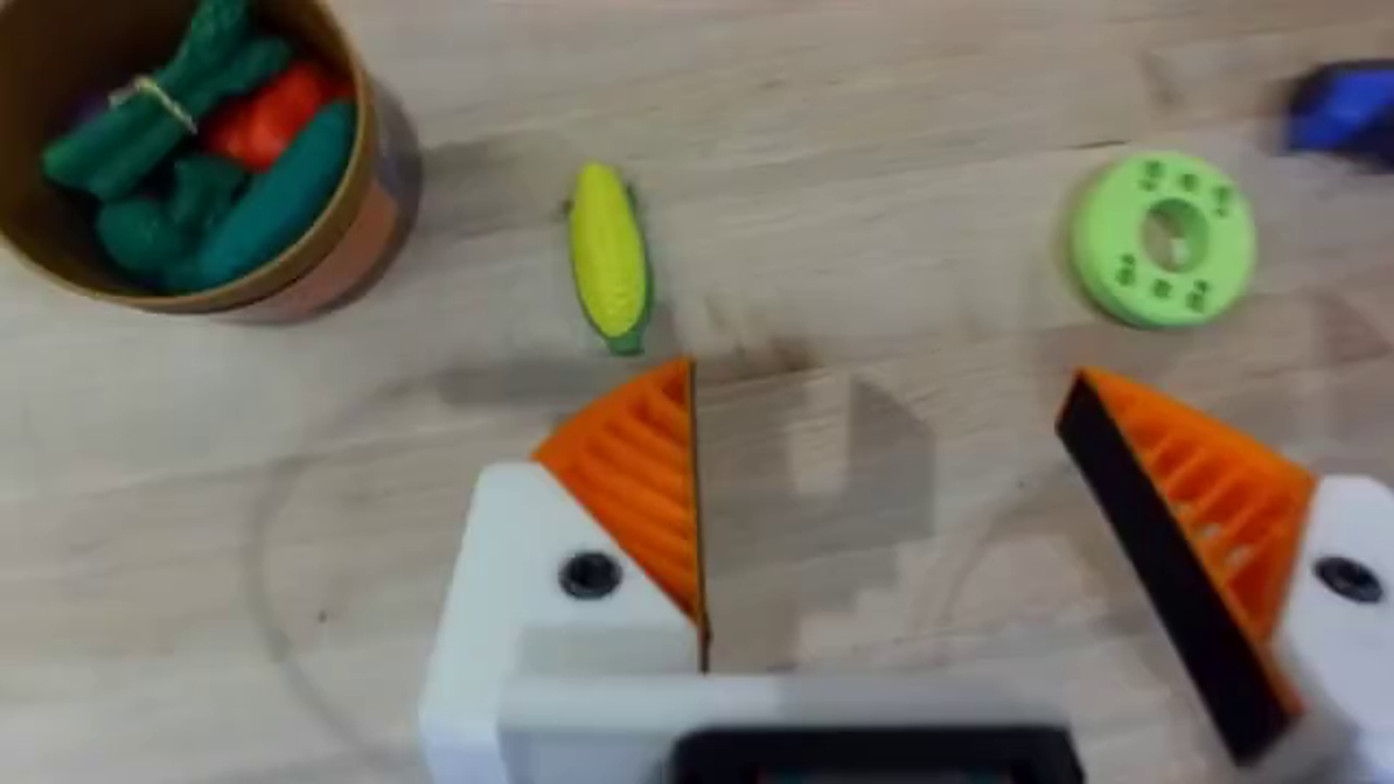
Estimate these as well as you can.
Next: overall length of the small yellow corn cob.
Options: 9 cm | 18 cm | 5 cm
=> 9 cm
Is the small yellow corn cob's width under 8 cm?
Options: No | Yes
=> Yes
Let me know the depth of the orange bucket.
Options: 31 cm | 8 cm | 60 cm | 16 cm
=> 31 cm
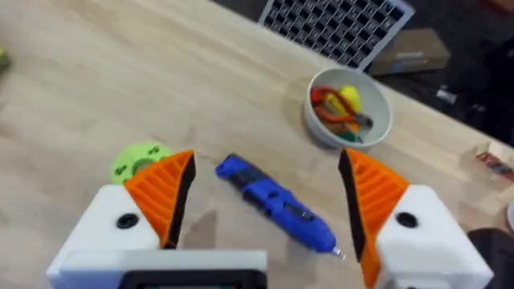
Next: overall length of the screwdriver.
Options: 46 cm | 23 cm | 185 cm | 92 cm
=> 23 cm
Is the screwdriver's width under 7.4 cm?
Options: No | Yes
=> Yes
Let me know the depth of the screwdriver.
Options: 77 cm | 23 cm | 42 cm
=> 42 cm
